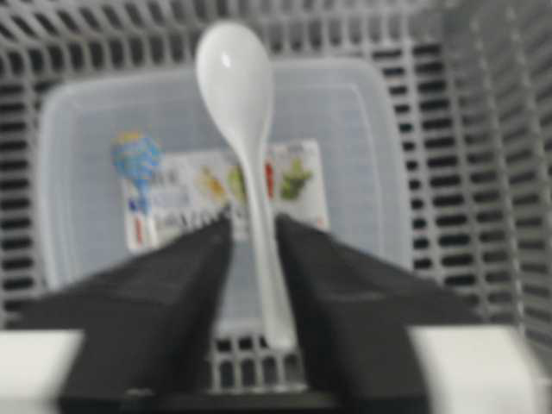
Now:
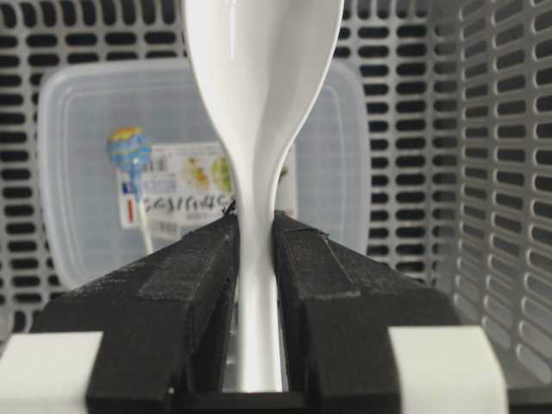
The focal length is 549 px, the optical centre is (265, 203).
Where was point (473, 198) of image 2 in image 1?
[521, 208]
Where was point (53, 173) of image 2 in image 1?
[53, 194]
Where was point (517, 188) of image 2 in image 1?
out of view
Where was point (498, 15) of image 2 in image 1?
[517, 8]
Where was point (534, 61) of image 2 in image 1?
out of view
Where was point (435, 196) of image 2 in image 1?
[476, 218]
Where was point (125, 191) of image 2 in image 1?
[132, 208]
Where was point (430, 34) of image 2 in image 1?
[447, 50]
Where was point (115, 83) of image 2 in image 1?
[120, 94]
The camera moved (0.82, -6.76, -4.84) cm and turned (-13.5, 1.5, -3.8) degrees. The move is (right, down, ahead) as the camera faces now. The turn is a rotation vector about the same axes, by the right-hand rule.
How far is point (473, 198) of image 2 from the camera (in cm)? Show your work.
Match in image 1: (521, 208)
Lens distortion: small
Without the rotation = (521, 208) rotated by (13.5, -1.5, 3.8) degrees = (513, 94)
Parallax in y = 94 - 198 = -104 px
Pixels from centre = 94 - 203 = -109 px
Depth = (focal length * move down - pixels from centre * move ahead) / parallax = (549 * (-6.76) - (-109) * (-4.84)) / (-104) = (-3711.24 - 527.56) / (-104) = -4238.8 / (-104) = 40.8 cm
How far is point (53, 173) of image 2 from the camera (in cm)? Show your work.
Match in image 1: (53, 194)
Lens distortion: small
Without the rotation = (53, 194) rotated by (13.5, -1.5, 3.8) degrees = (34, 45)
Parallax in y = 45 - 173 = -128 px
Pixels from centre = 45 - 203 = -158 px
Depth = (focal length * move down - pixels from centre * move ahead) / parallax = (549 * (-6.76) - (-158) * (-4.84)) / (-128) = (-3711.24 - 764.72) / (-128) = -4475.96 / (-128) = 35.0 cm
